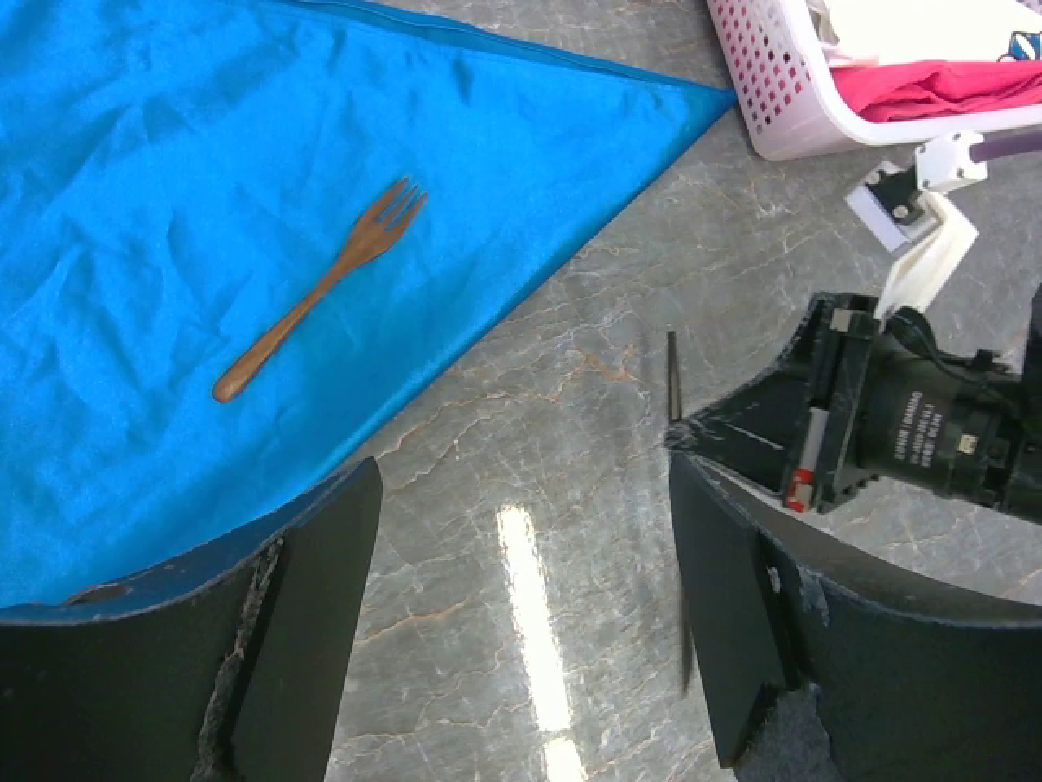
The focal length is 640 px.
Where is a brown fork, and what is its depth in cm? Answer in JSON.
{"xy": [385, 220], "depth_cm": 37.2}
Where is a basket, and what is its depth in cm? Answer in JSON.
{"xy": [798, 114], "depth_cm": 40.2}
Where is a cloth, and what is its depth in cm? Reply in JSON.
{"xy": [197, 147], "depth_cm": 34.5}
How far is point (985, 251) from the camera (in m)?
0.547
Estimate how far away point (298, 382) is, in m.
0.346
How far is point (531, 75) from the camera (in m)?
0.416
